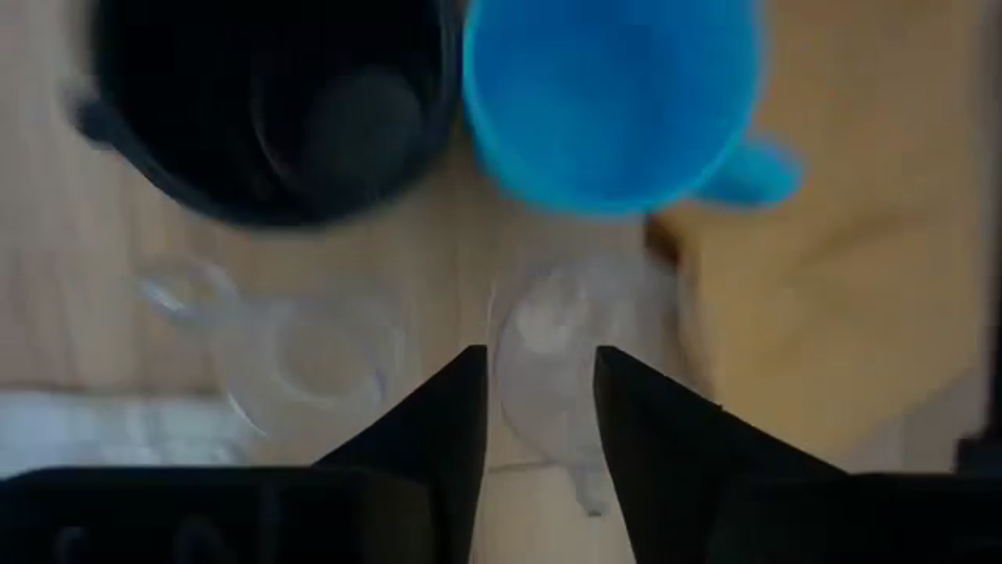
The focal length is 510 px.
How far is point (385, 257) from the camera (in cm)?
23.4
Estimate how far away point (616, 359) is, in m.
0.097
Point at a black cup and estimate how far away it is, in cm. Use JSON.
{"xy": [204, 55], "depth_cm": 17.7}
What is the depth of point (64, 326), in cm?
26.8
